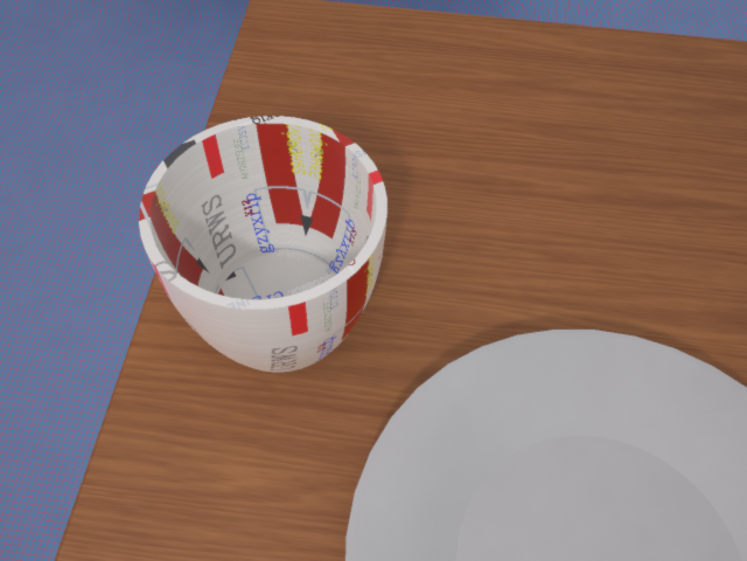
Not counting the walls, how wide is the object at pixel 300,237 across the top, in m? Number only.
0.085
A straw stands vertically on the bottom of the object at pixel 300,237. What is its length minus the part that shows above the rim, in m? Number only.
0.072
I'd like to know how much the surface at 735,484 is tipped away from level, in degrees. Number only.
23
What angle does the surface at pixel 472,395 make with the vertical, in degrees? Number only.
67
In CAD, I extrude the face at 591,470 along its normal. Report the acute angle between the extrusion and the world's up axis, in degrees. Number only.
0
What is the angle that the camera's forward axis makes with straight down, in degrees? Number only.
33
